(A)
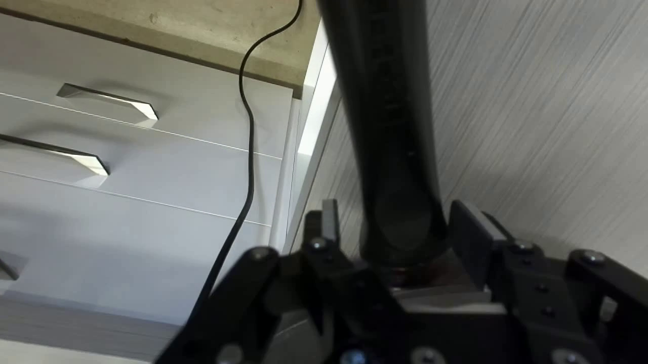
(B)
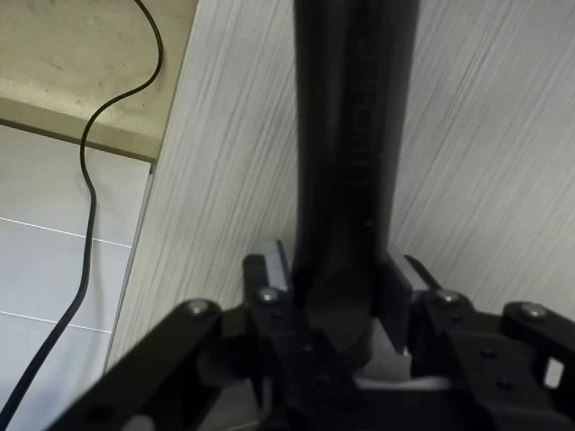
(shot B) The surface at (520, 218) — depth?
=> 238 mm
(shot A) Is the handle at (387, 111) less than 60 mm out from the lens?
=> No
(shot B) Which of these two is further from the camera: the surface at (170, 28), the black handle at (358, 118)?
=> The surface at (170, 28)
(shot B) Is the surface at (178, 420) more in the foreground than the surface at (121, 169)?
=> Yes
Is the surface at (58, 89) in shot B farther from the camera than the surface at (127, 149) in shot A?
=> Yes
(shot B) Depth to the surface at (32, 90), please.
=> 997 mm
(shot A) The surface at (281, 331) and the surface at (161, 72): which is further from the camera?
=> The surface at (161, 72)
